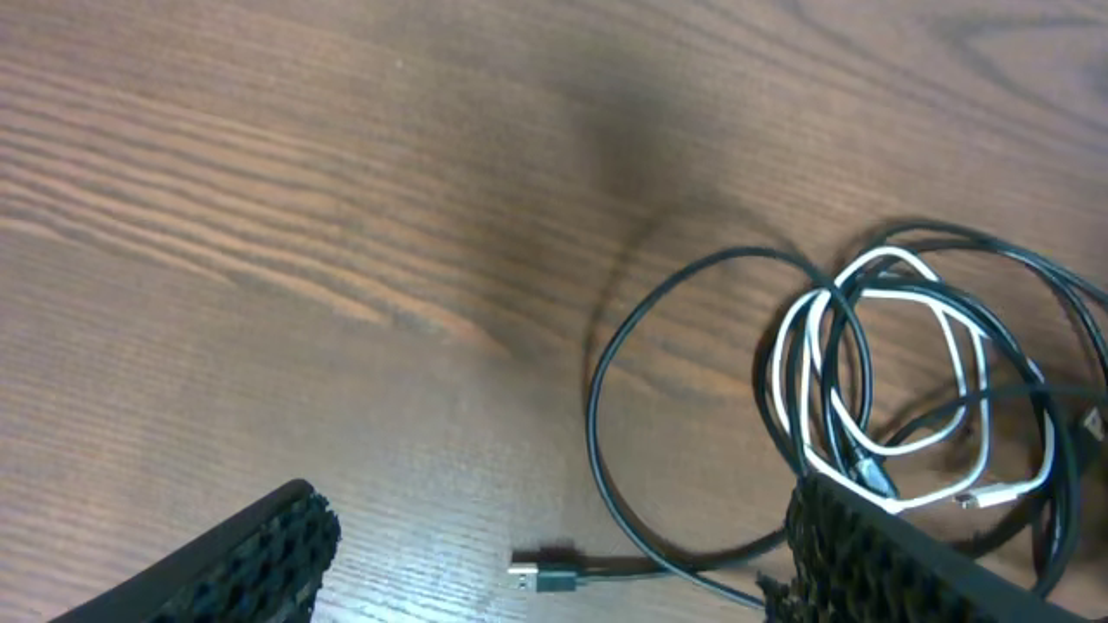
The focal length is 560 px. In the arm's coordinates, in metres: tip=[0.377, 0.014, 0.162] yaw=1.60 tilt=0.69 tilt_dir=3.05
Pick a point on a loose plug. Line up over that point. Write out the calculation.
Loose plug: pixel (546, 566)
Where the gripper would land: (519, 468)
Offset right in the image ≈ 0.013 m
Offset up in the image ≈ -0.042 m
Image right, in the arm's axes = (cos(yaw), sin(yaw)) = (cos(1.60), sin(1.60)) = (-0.029, 1.000)
Image up, in the arm's axes = (-sin(yaw), cos(yaw)) = (-1.000, -0.029)
Move = offset right × image right + offset up × image up = 0.013 × (-0.029, 1.000) + (-0.042) × (-1.000, -0.029) = (0.042, 0.014) m
New position = tip + move = (0.377, 0.014) + (0.042, 0.014) = (0.419, 0.028) m
Distance to move = √(0.042² + 0.014²) = 0.044 m
Lined up before the move (within 0.02 m)? 0.044 ≥ 0.02, so no
